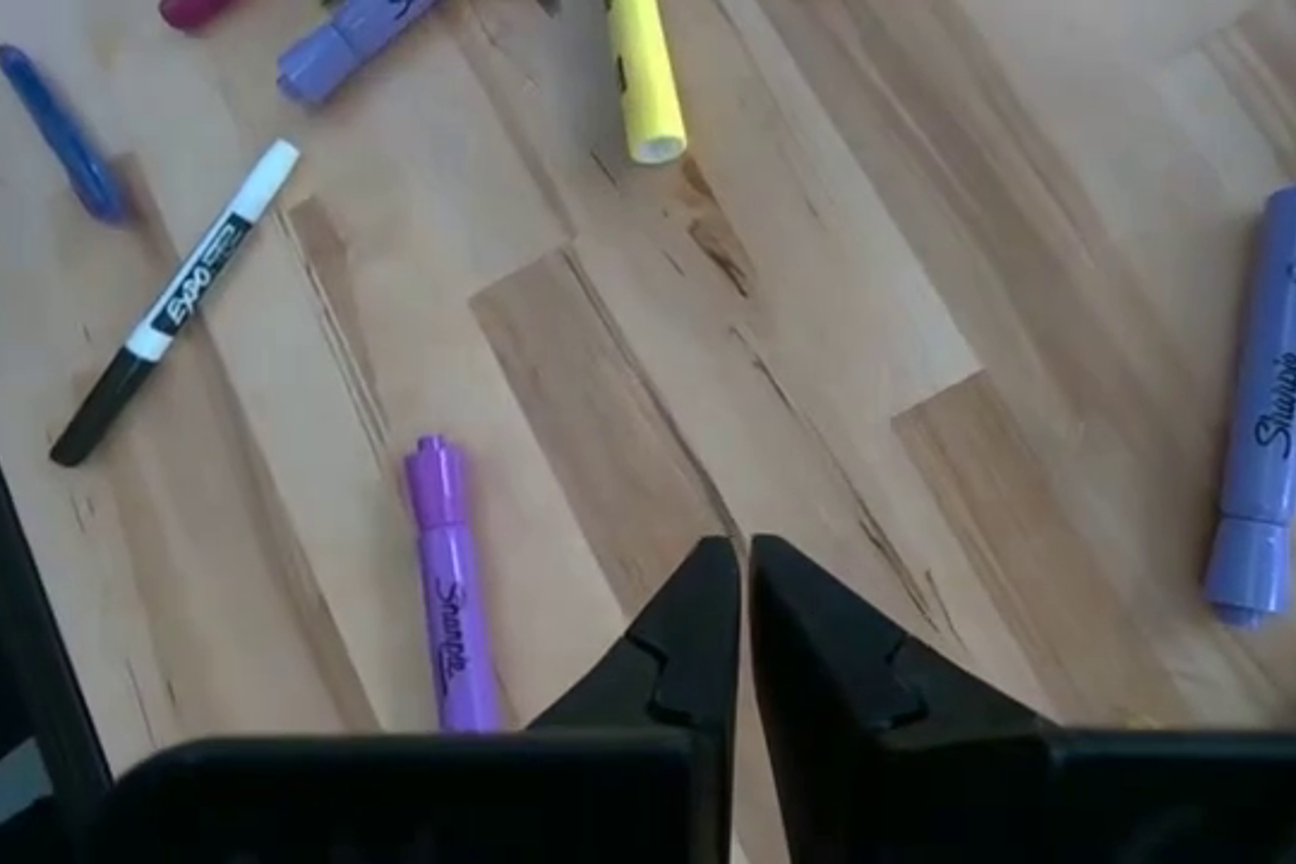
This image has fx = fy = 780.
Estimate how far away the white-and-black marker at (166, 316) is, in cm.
27.4
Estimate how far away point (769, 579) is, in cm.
9.0
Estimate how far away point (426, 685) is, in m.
0.25
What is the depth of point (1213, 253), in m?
0.23
